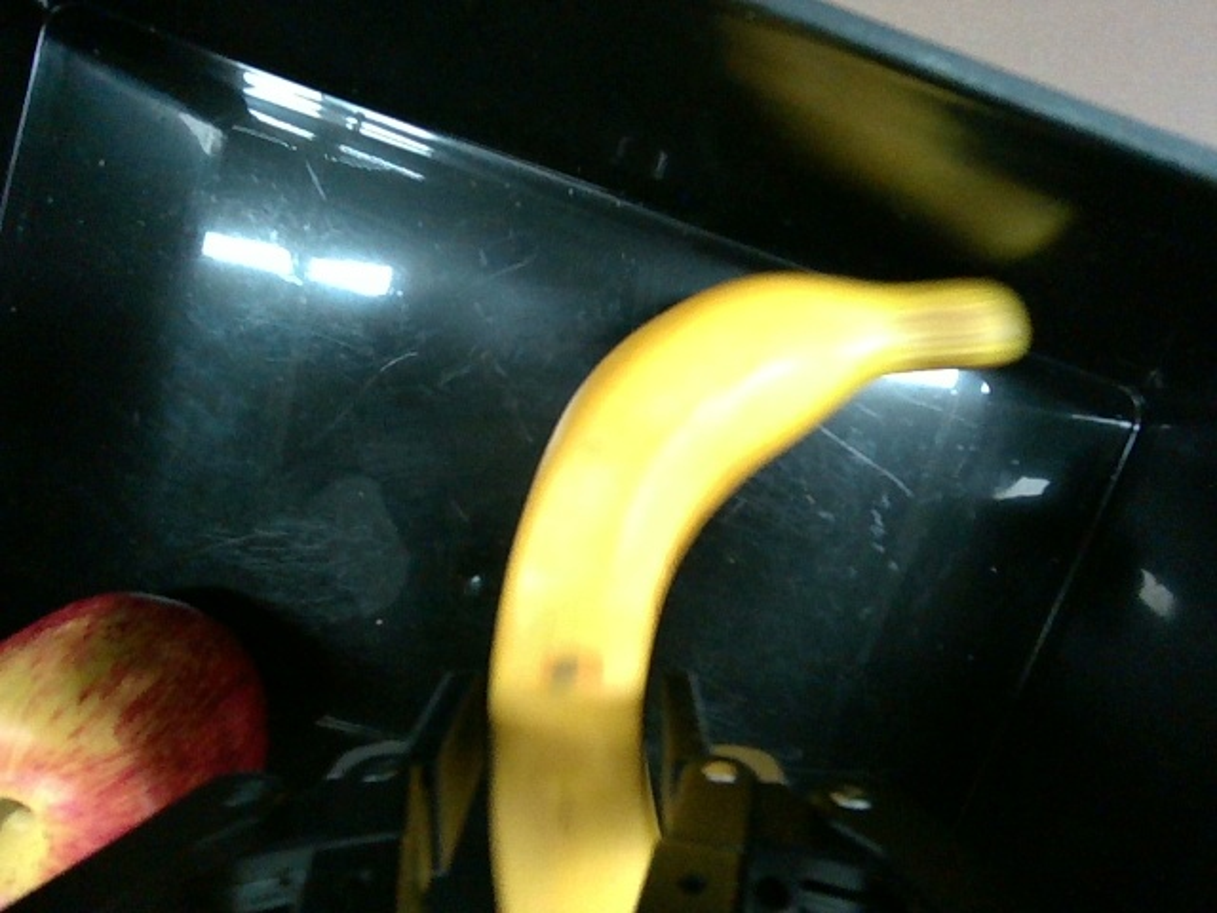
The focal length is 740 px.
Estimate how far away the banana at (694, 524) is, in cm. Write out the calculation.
Actual size ≈ 11.7 cm
Edges: (493, 812), (863, 282)
Apparent size = sqrt((863 - 493)^2 + (812 - 282)^2) = 646 px
Distance = focal length * actual size / apparent size = 740 * 11.7 / 646 = 13.4 cm
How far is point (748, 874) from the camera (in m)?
0.090
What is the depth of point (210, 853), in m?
0.097
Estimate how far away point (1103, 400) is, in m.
0.190
